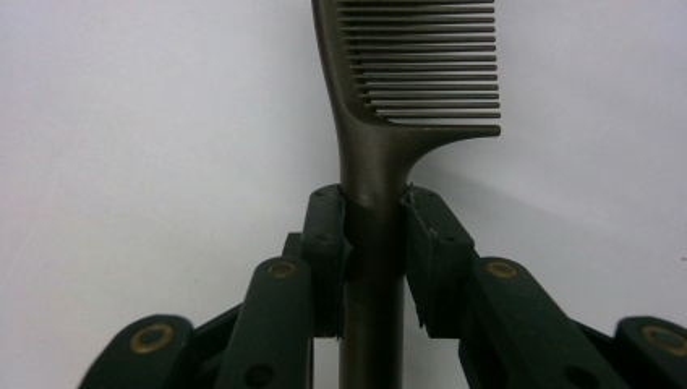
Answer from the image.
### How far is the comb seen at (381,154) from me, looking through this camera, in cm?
8.4

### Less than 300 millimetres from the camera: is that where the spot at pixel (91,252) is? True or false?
True

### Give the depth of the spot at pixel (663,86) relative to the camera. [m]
0.130

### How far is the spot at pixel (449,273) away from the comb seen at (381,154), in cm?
3.1

